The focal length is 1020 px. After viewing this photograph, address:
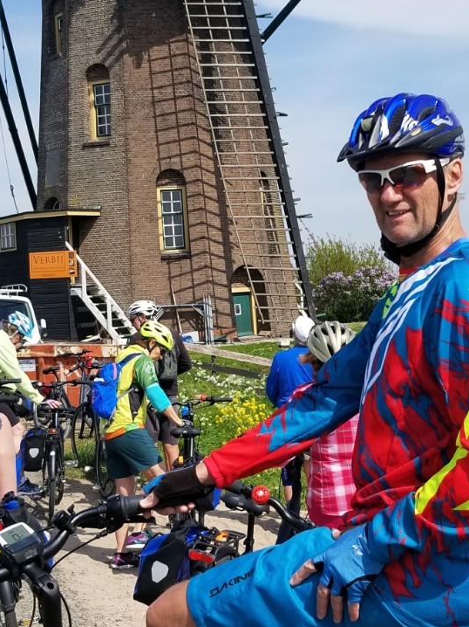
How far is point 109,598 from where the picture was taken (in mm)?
7554

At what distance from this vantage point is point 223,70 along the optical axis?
2638 centimetres

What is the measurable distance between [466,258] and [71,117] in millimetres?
25534

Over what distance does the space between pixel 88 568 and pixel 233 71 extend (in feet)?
65.0

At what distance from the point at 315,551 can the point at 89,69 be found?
1014 inches

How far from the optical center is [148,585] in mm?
2825

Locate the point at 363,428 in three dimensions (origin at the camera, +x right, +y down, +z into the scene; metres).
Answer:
(0.31, 0.27, 2.47)

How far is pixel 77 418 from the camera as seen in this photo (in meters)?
14.5

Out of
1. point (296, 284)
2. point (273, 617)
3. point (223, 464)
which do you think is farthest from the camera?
point (296, 284)

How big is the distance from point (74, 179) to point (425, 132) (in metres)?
25.1

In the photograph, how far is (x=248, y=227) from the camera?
2639cm

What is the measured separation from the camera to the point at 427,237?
2.59 metres

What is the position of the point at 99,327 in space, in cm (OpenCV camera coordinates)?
(-339, 32, 2592)

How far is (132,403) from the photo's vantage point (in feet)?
27.1

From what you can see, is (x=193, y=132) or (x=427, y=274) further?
(x=193, y=132)

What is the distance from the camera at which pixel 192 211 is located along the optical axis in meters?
26.3

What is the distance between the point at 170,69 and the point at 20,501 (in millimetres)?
23752

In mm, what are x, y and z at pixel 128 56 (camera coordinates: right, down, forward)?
(-2740, -6649, 26131)

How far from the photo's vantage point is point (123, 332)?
85.5 feet

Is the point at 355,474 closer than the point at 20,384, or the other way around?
the point at 355,474

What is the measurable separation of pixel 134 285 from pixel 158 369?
1682 centimetres

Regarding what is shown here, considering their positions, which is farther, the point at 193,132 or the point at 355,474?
the point at 193,132

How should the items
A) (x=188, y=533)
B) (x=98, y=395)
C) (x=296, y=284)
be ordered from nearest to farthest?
(x=188, y=533) → (x=98, y=395) → (x=296, y=284)
